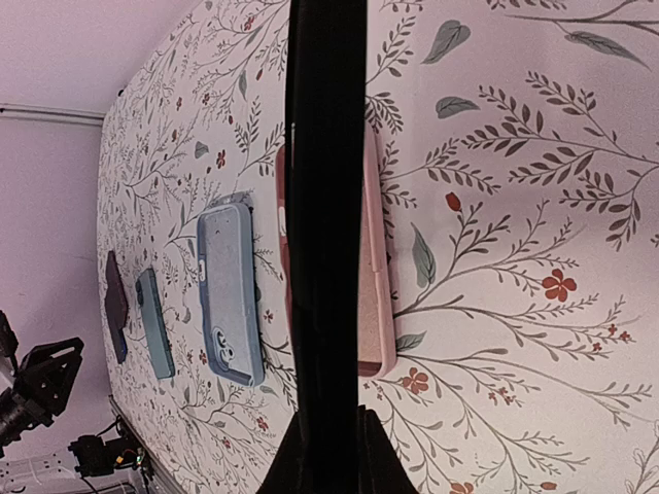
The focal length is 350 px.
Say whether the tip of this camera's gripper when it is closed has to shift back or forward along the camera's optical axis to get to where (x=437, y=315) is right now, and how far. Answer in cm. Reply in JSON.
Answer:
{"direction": "forward", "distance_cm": 7.6}

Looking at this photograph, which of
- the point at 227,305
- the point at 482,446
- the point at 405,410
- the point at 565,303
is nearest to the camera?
the point at 565,303

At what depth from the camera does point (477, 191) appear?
0.504ft

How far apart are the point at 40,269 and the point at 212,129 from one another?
70.1 cm

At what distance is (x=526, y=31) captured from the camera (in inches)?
5.07

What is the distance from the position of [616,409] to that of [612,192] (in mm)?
94

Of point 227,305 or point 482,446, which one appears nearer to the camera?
point 482,446

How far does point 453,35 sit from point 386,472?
190mm

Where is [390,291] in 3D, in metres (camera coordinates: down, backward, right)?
(0.025, -0.186, 0.032)

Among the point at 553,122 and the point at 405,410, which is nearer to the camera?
the point at 553,122

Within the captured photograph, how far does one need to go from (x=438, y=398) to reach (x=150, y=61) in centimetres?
59.2

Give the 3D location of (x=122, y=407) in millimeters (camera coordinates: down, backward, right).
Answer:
(374, -657, -486)

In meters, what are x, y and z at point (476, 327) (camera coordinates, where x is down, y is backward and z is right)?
(0.039, -0.155, 0.069)

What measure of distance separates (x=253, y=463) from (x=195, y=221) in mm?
246

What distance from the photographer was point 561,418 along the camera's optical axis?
124mm

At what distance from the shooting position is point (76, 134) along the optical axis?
2.318ft

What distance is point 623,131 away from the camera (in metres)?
0.106

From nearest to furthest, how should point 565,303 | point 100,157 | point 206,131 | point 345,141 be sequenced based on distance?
1. point 345,141
2. point 565,303
3. point 206,131
4. point 100,157

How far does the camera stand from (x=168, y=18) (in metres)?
0.405

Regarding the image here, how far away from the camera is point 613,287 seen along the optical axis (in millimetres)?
112

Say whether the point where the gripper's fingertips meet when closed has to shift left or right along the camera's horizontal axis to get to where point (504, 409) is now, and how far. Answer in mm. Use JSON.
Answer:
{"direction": "right", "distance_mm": 82}

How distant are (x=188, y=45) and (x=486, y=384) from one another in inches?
17.98

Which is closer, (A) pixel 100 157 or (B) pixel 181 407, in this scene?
(B) pixel 181 407

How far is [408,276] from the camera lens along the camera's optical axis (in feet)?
0.589

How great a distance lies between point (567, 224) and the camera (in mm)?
126

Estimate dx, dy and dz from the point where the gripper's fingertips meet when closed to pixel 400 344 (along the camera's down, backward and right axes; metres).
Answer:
(0.001, -0.090, 0.036)

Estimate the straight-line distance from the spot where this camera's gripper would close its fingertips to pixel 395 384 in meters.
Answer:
0.101
